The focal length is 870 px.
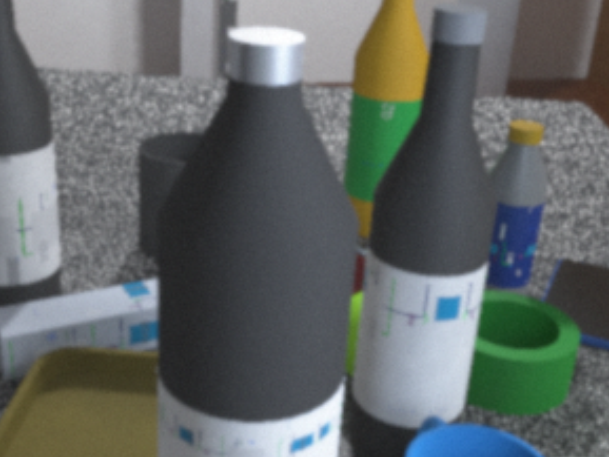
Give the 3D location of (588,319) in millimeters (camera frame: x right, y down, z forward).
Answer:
(253, 81, 773)

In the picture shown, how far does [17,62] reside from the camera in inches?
25.43

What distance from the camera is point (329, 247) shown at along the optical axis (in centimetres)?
35.0

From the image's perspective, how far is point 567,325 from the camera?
0.680 meters

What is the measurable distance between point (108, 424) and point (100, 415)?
1.2cm

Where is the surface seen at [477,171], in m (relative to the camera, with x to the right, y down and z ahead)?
(0.101, -0.033, 0.509)

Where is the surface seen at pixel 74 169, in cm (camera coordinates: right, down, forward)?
(-27.8, -7.1, 104.5)

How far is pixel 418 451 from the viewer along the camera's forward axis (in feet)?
1.622

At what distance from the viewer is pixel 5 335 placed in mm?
634

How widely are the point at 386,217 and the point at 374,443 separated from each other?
0.527 feet

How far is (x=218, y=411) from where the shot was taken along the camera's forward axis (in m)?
0.370

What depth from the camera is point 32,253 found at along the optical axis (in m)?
0.696

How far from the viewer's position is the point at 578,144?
126.1cm

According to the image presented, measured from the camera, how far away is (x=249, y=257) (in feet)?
1.109

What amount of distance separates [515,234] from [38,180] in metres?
0.412
